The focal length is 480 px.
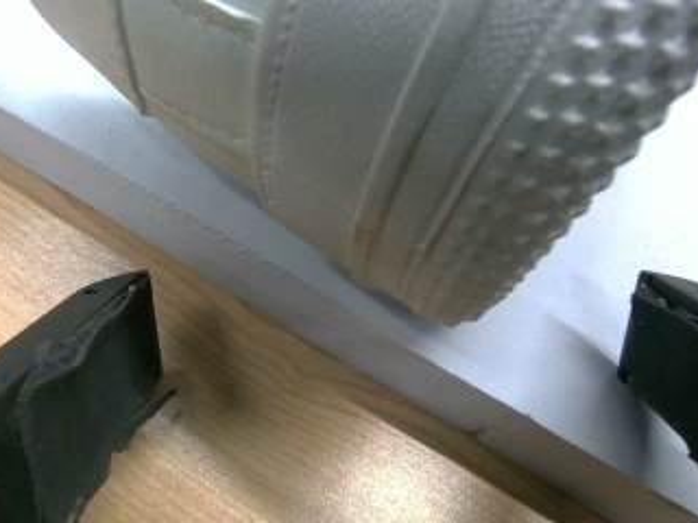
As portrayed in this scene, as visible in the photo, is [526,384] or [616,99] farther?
[526,384]

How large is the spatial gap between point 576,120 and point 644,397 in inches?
2.60

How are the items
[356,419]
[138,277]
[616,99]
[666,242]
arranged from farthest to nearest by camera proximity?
1. [666,242]
2. [356,419]
3. [138,277]
4. [616,99]

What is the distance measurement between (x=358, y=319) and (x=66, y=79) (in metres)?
0.092

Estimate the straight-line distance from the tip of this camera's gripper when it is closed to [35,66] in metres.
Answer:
0.100

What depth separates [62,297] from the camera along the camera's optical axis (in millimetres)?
103

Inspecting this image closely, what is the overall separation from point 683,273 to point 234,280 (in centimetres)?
11.1

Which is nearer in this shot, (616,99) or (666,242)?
(616,99)

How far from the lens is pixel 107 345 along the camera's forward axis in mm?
68

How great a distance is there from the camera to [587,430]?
88 millimetres

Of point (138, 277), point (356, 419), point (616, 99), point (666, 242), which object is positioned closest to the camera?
point (616, 99)

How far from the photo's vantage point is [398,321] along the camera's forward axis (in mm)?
93

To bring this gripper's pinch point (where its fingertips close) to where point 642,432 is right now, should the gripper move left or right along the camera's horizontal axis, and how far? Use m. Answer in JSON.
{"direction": "right", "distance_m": 0.048}

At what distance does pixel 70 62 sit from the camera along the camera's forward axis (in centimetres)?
11.7

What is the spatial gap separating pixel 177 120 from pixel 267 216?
36 mm

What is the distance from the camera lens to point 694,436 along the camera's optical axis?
0.230 ft

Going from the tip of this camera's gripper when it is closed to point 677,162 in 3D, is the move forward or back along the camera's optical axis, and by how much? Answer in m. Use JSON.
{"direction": "forward", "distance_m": 0.037}

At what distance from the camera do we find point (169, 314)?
0.105 m

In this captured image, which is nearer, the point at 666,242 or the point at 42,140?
the point at 42,140

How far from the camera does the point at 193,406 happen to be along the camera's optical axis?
9.6 centimetres

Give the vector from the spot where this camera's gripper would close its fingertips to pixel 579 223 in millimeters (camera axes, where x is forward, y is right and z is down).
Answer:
(10, 51, -16)

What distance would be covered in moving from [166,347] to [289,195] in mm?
55

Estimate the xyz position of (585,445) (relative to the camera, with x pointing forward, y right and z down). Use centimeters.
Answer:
(8.7, 4.3, 3.4)

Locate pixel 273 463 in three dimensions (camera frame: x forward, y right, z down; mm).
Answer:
(93, -15, 40)

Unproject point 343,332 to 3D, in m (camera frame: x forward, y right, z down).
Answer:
(0.099, -0.001, 0.015)

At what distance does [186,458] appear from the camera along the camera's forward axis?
90mm

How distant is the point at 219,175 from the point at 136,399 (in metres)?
0.052
